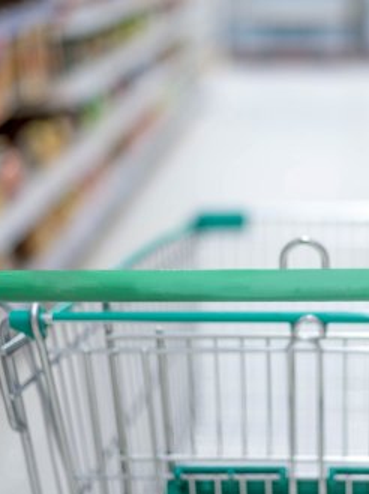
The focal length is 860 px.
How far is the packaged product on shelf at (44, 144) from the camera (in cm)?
381.6
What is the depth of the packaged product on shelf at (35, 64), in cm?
373.0
